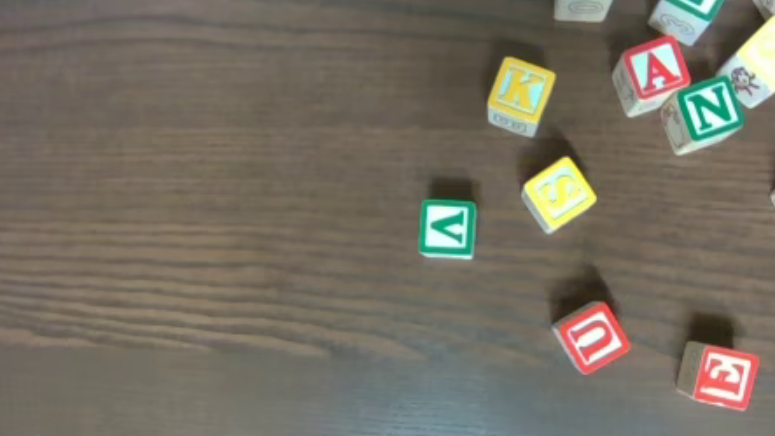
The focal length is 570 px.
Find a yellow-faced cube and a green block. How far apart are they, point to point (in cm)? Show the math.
Yellow-faced cube: at (558, 195), depth ≈ 31.2 cm
Green block: at (450, 216), depth ≈ 31.7 cm
Difference across the image ≈ 6.0 cm
Depth difference = 31.7 - 31.2 = 0.5 cm
Total distance = sqrt(difference across the image^2 + depth difference^2) = sqrt(6.0^2 + 0.5^2) = 6.0 cm
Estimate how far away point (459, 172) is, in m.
0.348
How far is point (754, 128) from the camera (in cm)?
33.2
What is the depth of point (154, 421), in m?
0.367
